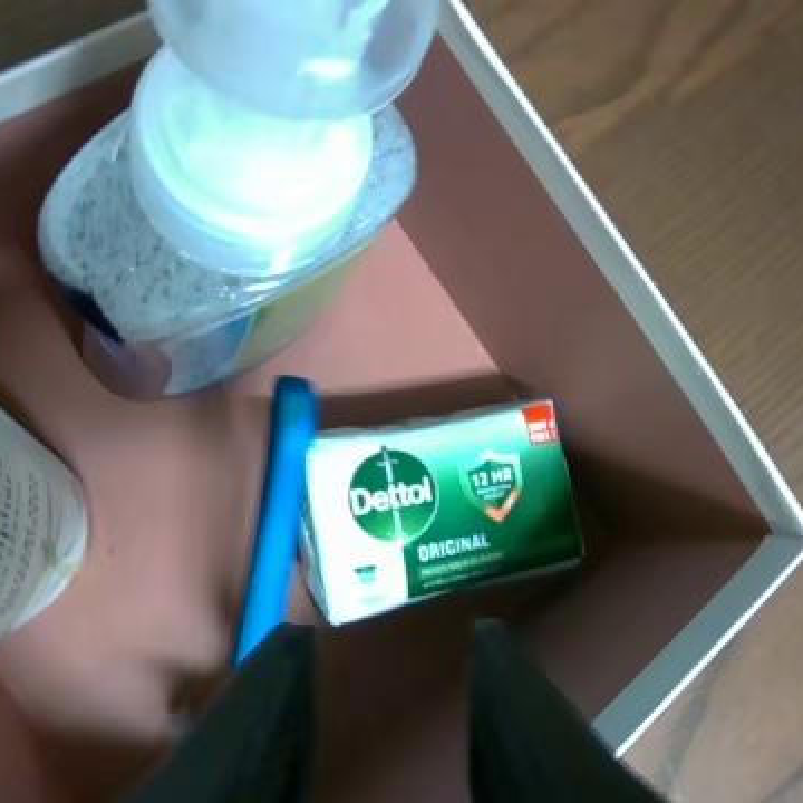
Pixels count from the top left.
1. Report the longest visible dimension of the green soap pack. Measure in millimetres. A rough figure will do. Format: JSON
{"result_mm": 87}
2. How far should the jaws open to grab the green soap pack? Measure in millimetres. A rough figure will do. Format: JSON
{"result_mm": 51}
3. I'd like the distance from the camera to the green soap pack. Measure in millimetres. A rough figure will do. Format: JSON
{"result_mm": 219}
